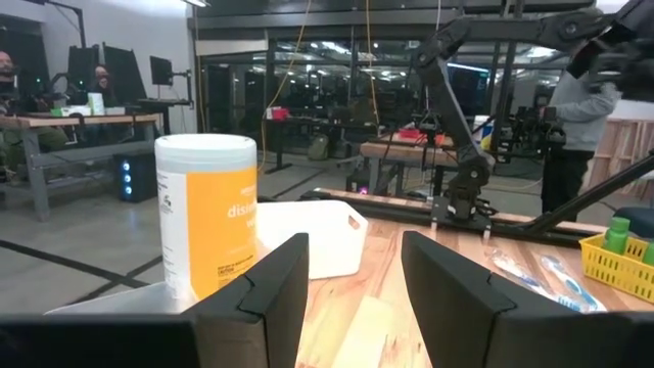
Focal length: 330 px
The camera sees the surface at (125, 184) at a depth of 3446 mm.
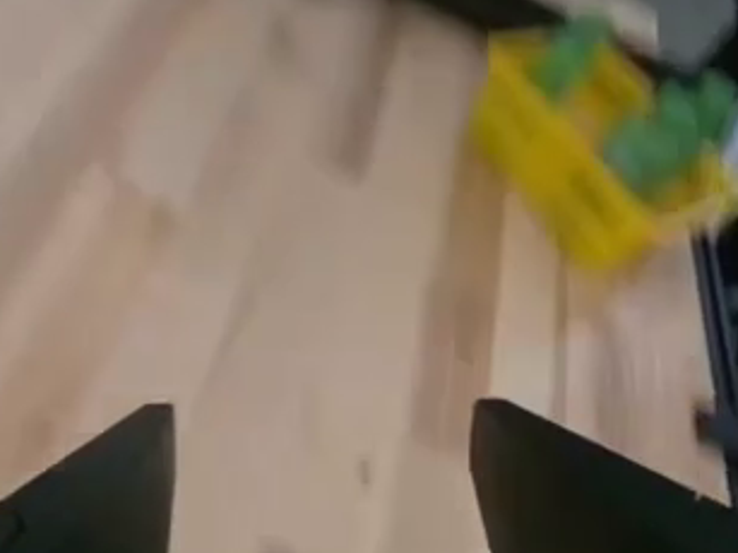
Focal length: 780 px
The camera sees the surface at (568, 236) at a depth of 513 mm.
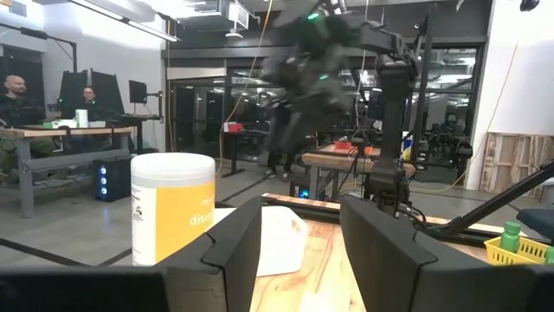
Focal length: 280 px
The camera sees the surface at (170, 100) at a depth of 5362 mm.
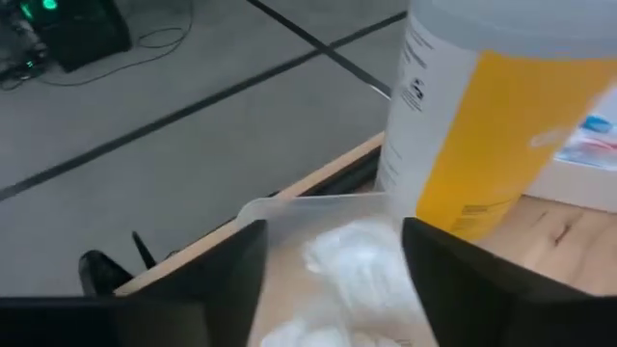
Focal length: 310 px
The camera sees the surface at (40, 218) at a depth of 1368 mm.
